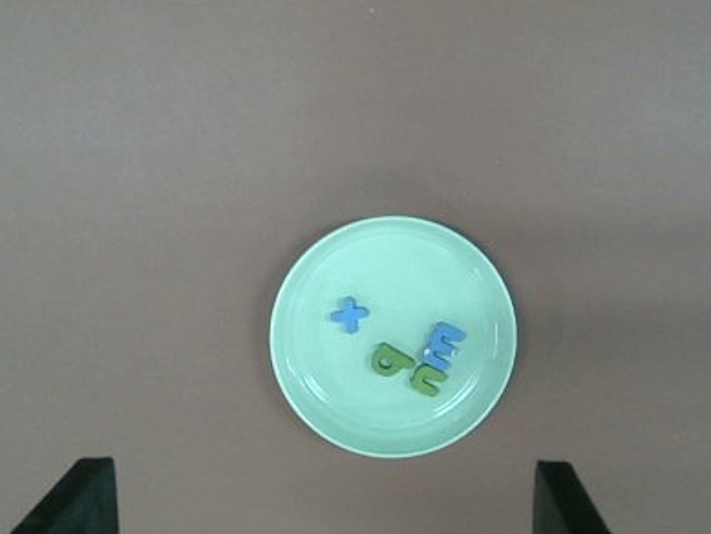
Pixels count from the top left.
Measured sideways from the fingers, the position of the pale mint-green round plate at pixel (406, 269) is 40 mm to the right.
